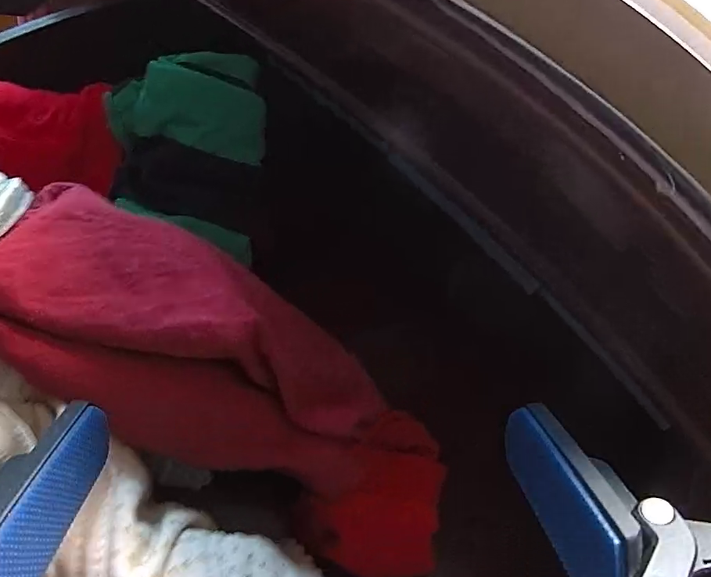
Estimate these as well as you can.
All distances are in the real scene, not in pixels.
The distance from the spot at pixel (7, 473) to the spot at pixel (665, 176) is 16.6 centimetres.
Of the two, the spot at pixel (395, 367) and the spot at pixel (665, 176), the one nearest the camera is the spot at pixel (665, 176).
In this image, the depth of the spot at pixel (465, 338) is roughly 26.2 centimetres.
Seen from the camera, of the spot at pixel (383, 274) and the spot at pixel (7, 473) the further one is the spot at pixel (383, 274).
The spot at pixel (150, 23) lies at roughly 24.2 centimetres from the camera.
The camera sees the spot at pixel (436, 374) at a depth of 24.6 centimetres.
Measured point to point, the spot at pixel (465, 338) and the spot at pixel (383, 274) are 5.8 centimetres apart.
